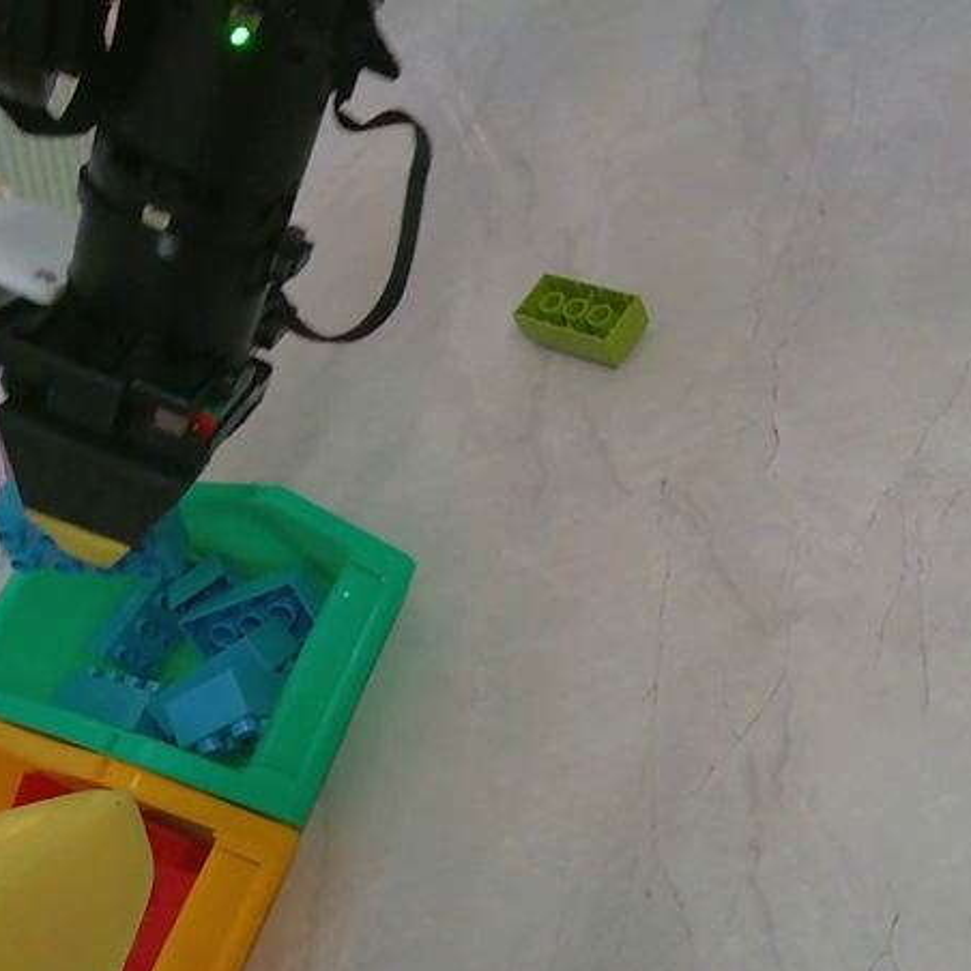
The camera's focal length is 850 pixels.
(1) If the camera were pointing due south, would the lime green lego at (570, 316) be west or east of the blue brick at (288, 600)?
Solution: west
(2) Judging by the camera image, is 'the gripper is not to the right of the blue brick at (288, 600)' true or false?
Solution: false
